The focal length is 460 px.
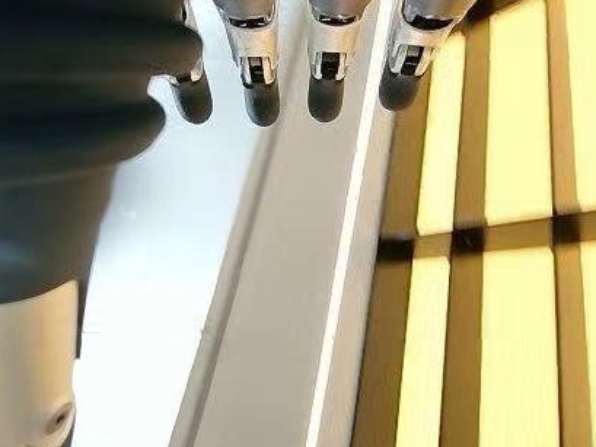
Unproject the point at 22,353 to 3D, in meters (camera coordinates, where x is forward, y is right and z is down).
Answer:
(0.087, -0.055, 0.026)

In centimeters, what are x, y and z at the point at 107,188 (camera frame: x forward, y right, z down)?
(7.3, -3.1, -0.6)

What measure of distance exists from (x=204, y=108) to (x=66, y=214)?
0.144 metres

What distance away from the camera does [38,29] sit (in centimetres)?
6.2

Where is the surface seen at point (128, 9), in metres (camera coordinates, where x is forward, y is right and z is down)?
(0.069, -0.026, -0.032)

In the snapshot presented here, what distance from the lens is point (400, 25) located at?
149 millimetres

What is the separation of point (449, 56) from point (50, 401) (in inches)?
34.90

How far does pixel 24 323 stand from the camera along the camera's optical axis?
8.4 cm

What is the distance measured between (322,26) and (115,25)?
0.351 feet

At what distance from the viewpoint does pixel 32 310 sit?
84mm

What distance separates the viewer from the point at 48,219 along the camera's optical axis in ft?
0.250

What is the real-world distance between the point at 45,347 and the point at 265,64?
0.431ft

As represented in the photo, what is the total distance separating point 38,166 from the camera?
7.0 cm

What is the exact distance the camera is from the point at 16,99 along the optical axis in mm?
65

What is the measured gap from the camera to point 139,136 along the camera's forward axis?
0.260 feet

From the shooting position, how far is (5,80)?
6.3 centimetres

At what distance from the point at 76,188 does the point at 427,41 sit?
11.9cm
